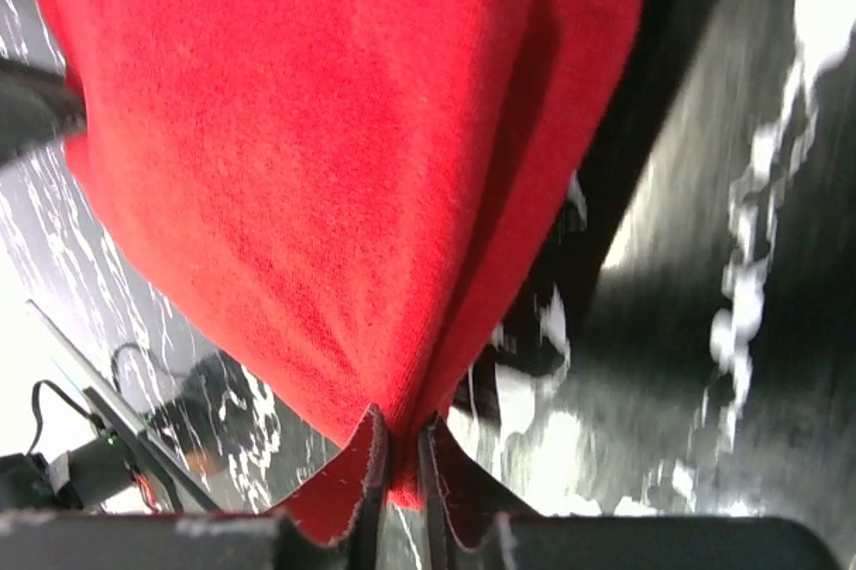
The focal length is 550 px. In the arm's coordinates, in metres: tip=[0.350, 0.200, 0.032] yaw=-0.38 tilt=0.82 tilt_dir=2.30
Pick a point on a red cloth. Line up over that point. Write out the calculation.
Red cloth: pixel (334, 175)
Where the gripper would land: (461, 379)
Gap right in the image: about -0.032 m
Gap up in the image: about 0.057 m
Image right, in the arm's axes = (cos(yaw), sin(yaw)) = (cos(-0.38), sin(-0.38)) = (0.929, -0.371)
Image up, in the arm's axes = (-sin(yaw), cos(yaw)) = (0.371, 0.929)
Move = gap right * image right + gap up * image up = -0.032 * (0.929, -0.371) + 0.057 * (0.371, 0.929) = (-0.009, 0.065) m
New position = tip + move = (0.350, 0.200) + (-0.009, 0.065) = (0.341, 0.265) m
Distance to move = sqrt((-0.009)^2 + 0.065^2) = 0.066 m
Lined up before moving (within 0.02 m)? 0.066 >= 0.02, so no
